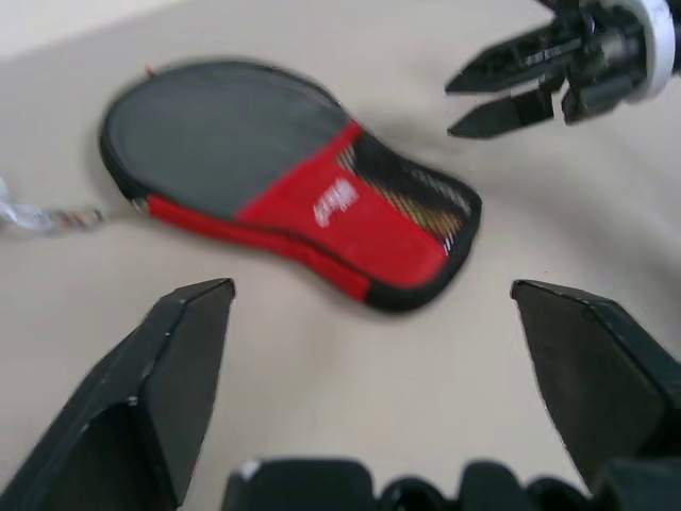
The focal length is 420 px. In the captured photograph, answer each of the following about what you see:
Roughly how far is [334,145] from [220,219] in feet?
0.35

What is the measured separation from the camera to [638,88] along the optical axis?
25.3 cm

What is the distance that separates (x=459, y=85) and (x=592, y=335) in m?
0.24

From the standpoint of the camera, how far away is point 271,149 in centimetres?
29.1

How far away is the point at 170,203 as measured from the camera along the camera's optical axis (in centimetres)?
24.6

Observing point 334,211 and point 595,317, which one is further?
point 334,211

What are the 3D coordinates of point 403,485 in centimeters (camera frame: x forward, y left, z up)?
(6.0, -0.9, -3.3)

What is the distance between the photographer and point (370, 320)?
249mm

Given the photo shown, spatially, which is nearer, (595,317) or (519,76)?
(595,317)

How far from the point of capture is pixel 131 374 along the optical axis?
0.200ft

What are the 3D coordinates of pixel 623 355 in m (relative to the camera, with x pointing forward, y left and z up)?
(0.066, -0.045, -0.016)

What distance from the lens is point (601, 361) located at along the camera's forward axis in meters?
0.07

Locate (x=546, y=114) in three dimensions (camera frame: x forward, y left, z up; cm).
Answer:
(28.9, -14.2, 9.9)

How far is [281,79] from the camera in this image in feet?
1.13

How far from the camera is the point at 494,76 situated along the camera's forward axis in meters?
0.25

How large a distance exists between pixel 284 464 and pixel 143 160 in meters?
0.25

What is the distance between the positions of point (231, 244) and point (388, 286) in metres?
0.10

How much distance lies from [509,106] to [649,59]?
0.08 metres

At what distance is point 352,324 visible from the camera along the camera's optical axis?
0.25 meters

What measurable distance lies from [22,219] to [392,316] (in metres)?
0.23

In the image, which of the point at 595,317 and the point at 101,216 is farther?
the point at 101,216
